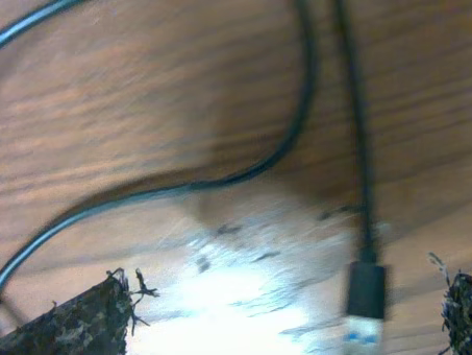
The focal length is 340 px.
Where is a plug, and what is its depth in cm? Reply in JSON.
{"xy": [365, 304], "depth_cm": 13.3}
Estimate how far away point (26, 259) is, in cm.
14.8
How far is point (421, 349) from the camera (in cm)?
13.9
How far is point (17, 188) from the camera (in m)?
0.15
